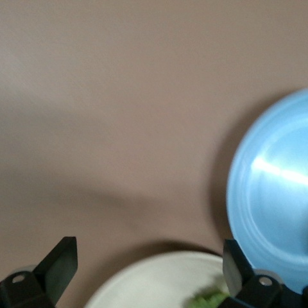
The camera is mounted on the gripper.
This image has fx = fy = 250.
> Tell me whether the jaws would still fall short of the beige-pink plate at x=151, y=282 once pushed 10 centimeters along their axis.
Nope.
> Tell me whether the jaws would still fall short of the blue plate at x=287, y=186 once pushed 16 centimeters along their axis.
Nope.
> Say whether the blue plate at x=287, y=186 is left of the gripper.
Nope.
